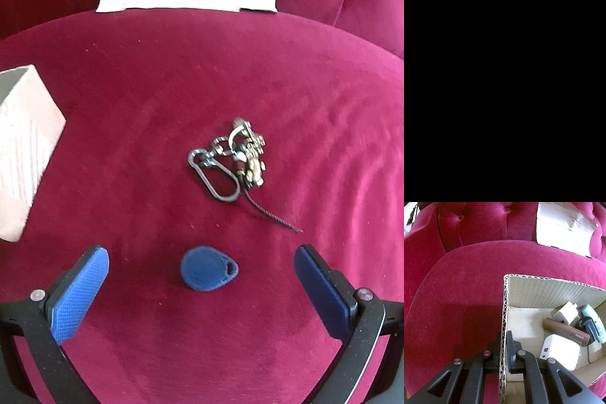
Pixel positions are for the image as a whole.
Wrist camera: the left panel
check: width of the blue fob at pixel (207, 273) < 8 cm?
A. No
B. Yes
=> B
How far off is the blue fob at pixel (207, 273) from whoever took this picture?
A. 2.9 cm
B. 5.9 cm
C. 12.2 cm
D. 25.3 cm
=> C
